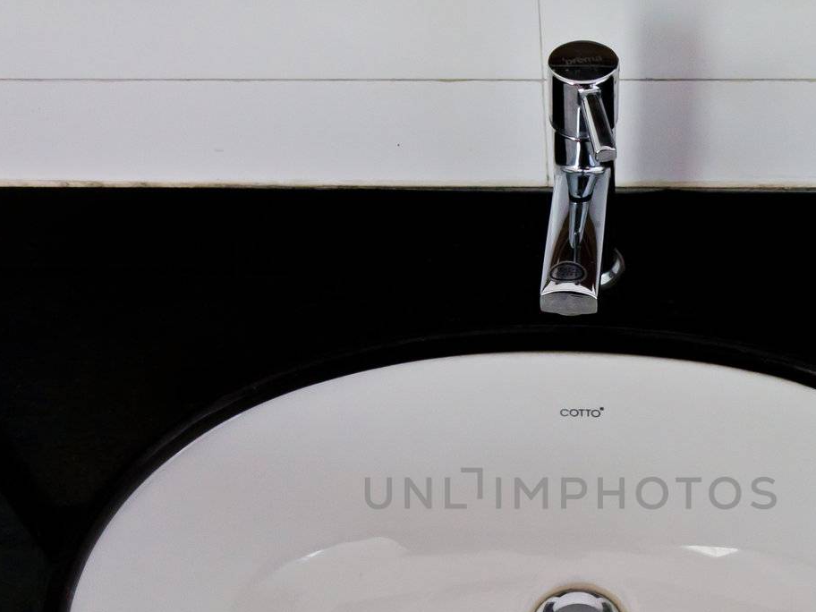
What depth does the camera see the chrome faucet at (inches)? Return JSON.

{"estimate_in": 28.2}

